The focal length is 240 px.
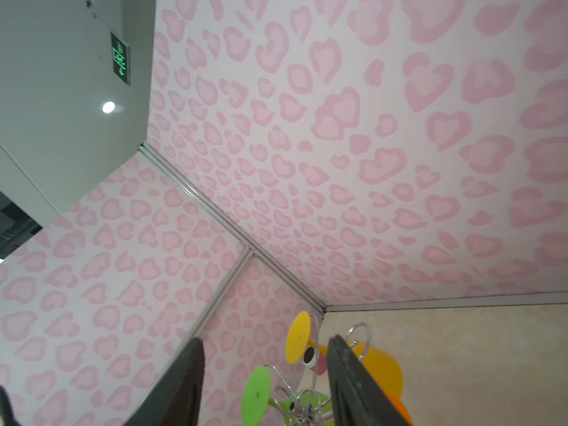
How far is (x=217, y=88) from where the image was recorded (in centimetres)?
56.8

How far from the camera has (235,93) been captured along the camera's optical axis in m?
0.555

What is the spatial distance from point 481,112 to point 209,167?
678 millimetres

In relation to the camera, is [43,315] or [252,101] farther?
[43,315]

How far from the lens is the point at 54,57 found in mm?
1432

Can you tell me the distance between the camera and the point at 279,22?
1.375ft

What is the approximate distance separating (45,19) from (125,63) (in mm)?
441

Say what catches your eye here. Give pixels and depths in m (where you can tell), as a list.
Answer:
- green exit sign (120,59): 1.645 m
- round lamp (108,107)

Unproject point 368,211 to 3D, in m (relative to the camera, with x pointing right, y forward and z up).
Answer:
(0.199, 0.592, 0.004)

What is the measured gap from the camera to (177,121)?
0.707 m

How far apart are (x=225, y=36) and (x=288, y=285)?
83.0cm

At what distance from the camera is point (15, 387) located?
21.08 inches

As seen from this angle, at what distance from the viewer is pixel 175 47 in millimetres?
546

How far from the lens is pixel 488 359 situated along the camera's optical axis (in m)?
0.488

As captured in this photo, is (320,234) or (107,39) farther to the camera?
(107,39)

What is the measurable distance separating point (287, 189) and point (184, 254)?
45.2 centimetres

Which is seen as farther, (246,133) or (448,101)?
(246,133)

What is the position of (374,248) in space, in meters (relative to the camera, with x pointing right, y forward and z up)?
(0.238, 0.664, -0.090)
